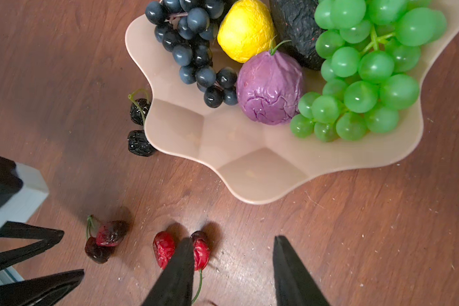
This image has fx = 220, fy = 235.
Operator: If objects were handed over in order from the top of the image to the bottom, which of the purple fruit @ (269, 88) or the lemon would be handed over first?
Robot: the lemon
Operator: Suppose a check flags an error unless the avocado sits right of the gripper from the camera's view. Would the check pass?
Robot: yes
